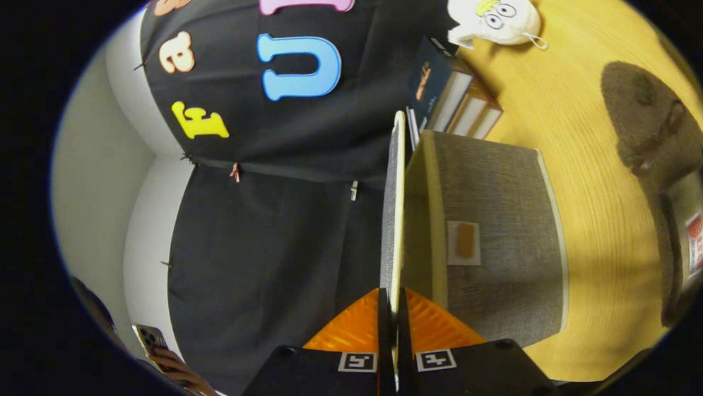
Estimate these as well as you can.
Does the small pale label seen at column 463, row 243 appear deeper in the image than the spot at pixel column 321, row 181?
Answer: no
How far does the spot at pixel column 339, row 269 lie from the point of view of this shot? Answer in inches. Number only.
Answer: 41.5
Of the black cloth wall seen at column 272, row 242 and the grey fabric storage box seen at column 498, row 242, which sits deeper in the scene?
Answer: black cloth wall
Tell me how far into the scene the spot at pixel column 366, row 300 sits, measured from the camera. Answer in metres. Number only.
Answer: 0.121
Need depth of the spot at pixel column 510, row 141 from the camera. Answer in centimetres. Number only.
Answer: 28.9
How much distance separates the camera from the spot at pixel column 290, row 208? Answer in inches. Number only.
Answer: 47.5
